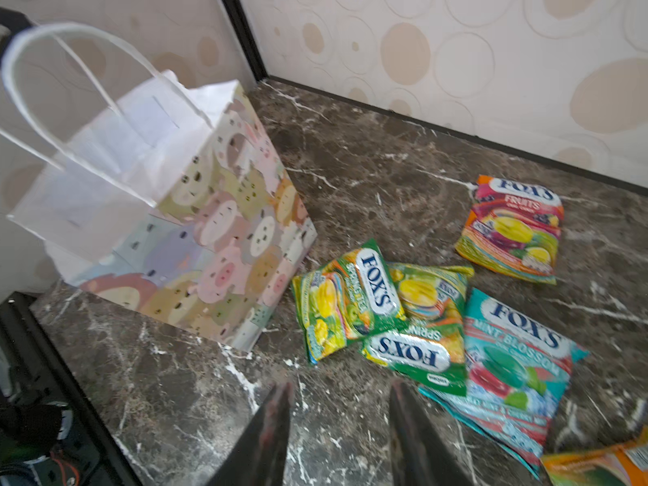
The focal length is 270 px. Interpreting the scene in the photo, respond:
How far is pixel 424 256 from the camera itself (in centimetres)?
42.2

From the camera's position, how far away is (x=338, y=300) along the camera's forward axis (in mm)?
378

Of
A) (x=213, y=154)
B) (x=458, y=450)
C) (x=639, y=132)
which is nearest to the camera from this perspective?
(x=213, y=154)

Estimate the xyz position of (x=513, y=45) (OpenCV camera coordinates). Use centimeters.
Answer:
(28.9, -28.1, 39.6)

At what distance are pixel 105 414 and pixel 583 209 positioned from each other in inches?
30.79

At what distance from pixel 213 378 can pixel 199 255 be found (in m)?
0.231

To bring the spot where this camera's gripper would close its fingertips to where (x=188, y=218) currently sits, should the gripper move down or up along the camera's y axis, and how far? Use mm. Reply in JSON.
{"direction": "up", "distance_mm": 70}

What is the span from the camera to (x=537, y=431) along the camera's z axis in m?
0.275

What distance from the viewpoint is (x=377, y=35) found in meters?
0.513

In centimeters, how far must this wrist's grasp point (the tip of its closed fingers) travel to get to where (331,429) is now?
30.5

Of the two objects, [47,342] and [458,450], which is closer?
[458,450]

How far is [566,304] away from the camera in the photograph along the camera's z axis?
347 millimetres

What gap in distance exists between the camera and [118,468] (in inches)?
15.12

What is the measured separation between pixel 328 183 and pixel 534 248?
349 mm

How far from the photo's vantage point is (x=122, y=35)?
0.545m

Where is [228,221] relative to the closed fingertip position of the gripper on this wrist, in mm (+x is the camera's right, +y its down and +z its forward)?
(-102, -71, 192)

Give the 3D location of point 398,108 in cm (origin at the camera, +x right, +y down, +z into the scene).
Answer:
(17.0, -28.4, 60.3)

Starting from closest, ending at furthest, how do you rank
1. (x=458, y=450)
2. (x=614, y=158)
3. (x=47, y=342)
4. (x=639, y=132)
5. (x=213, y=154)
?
(x=213, y=154), (x=458, y=450), (x=639, y=132), (x=614, y=158), (x=47, y=342)

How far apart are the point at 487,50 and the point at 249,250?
47.1 centimetres

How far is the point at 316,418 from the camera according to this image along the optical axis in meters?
0.356

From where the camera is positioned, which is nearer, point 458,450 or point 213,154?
point 213,154

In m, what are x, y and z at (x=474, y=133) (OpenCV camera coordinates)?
(0.306, -0.208, 0.532)

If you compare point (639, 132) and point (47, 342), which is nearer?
point (639, 132)

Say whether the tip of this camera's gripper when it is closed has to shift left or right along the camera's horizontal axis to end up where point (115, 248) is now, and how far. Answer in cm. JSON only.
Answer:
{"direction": "left", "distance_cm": 14.9}

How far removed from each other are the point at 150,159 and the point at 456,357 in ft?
1.409

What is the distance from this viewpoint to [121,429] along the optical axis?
0.408 m

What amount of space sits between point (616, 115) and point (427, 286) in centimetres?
37.4
